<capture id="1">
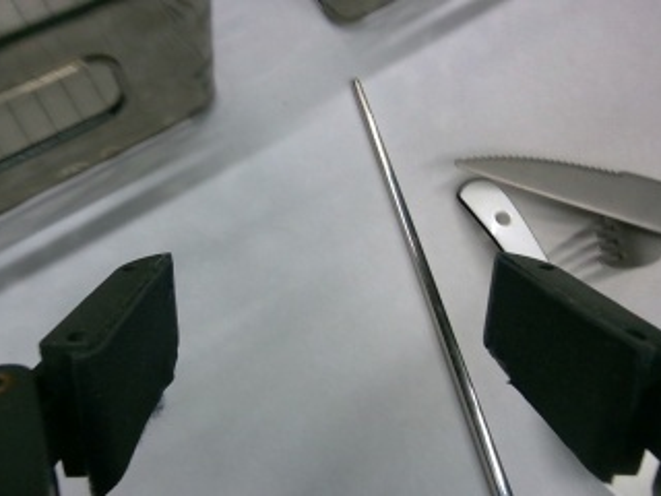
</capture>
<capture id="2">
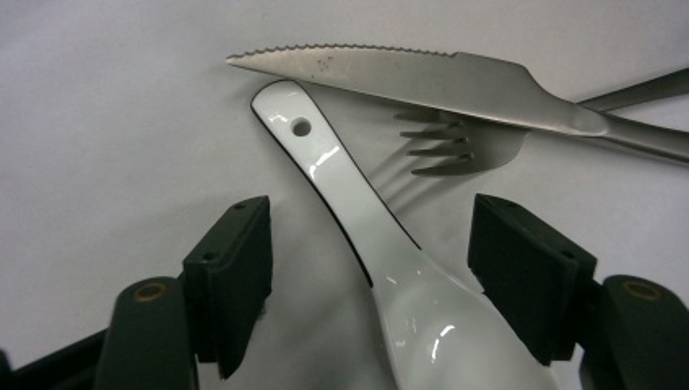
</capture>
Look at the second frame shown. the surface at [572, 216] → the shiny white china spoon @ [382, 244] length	7.7 cm
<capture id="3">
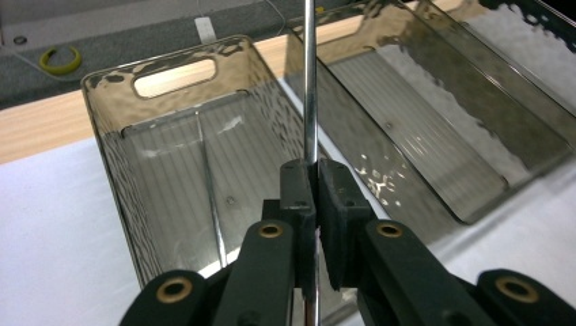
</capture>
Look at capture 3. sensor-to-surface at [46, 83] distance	120.6 cm
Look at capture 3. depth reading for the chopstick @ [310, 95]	9.3 cm
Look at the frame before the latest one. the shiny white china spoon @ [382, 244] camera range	10.6 cm
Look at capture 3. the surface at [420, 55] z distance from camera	35.9 cm
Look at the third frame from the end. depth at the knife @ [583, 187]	18.7 cm
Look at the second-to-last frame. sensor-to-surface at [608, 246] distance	13.0 cm
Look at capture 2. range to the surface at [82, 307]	9.8 cm
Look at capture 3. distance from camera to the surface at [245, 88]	35.1 cm
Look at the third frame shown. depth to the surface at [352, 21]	36.4 cm
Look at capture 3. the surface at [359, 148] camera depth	28.8 cm
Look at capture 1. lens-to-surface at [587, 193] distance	18.7 cm
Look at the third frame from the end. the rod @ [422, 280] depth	17.9 cm
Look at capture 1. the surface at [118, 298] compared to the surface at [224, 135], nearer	the surface at [118, 298]
